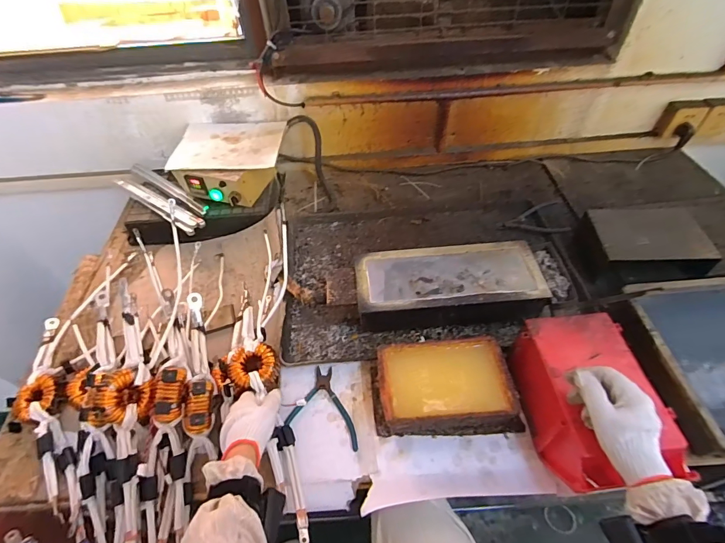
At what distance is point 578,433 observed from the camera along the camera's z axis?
491 millimetres

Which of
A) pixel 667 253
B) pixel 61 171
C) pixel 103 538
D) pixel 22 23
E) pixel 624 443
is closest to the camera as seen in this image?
pixel 624 443

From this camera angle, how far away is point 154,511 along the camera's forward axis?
0.563 metres

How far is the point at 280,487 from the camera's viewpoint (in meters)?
0.543

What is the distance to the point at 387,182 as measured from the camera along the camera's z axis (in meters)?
1.087

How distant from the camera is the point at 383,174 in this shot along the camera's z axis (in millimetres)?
1111

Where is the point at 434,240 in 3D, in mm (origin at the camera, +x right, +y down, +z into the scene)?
(168, -71, 889)

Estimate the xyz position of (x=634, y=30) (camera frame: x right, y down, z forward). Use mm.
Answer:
(652, -578, 920)

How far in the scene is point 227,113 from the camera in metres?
0.992

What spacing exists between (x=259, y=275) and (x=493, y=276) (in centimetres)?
50.2

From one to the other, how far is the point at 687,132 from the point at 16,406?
171.1cm

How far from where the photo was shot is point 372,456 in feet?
1.948

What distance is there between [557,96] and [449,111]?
292mm

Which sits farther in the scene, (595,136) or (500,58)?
(595,136)

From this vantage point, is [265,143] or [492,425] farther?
[265,143]

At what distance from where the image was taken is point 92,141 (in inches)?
39.98

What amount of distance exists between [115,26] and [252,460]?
1.051 metres

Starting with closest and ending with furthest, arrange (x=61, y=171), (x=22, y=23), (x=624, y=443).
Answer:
(x=624, y=443) → (x=22, y=23) → (x=61, y=171)

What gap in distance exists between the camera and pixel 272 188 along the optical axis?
0.998m

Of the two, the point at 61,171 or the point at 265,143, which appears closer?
the point at 265,143

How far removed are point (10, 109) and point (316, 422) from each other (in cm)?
105.2

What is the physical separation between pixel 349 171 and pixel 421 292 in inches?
21.54

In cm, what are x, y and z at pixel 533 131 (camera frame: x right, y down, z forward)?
(49.4, -40.6, 111.1)
